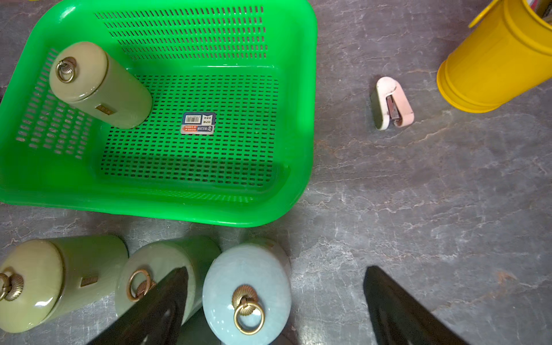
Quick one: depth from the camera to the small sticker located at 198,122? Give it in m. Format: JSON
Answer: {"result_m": 0.310}
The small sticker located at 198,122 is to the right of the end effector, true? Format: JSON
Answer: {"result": false}
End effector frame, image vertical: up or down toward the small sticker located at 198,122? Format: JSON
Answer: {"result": "up"}
